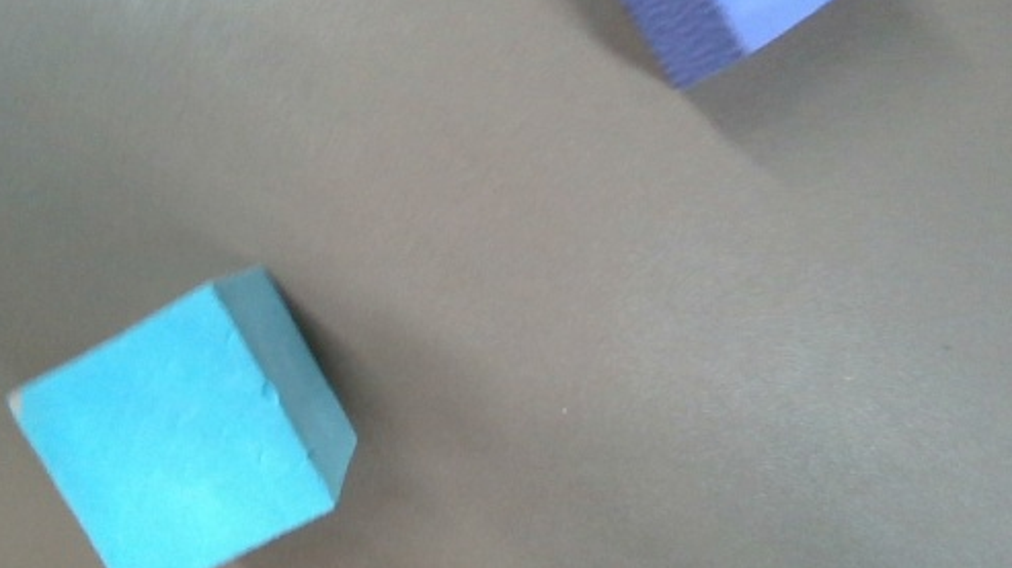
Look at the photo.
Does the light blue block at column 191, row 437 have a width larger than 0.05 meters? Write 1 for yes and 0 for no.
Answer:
1
